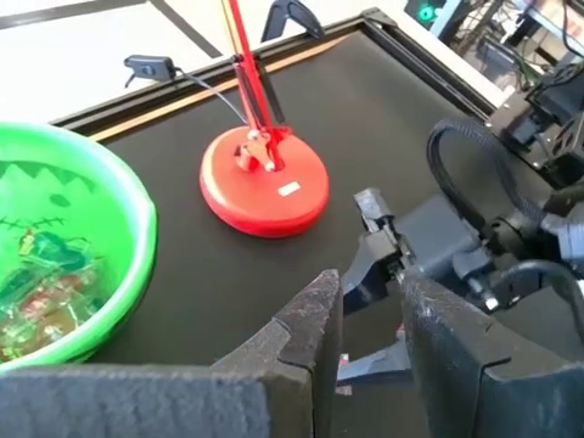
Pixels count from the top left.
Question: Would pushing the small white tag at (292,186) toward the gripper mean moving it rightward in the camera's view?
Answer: Yes

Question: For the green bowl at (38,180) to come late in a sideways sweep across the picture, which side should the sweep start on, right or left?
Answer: Right

